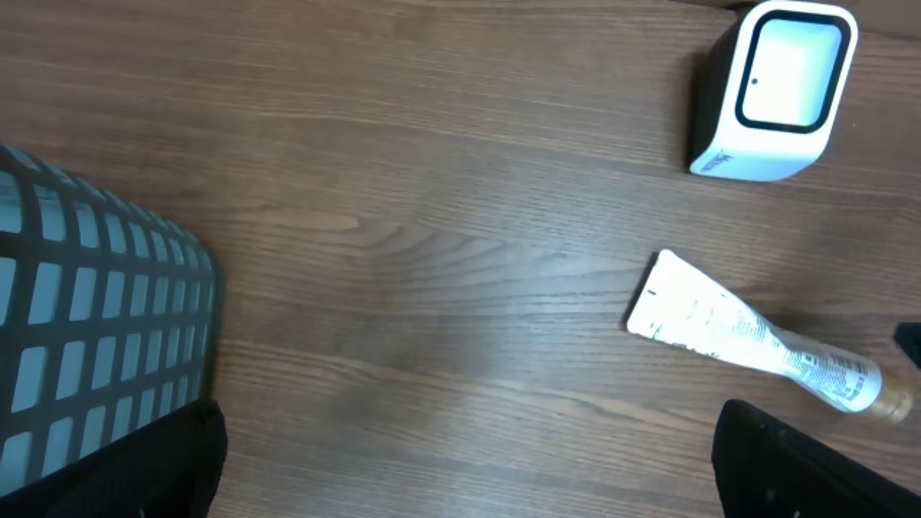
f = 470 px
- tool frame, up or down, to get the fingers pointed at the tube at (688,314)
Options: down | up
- down
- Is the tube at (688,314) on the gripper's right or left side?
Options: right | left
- right
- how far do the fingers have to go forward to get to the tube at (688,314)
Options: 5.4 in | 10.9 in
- 10.9 in
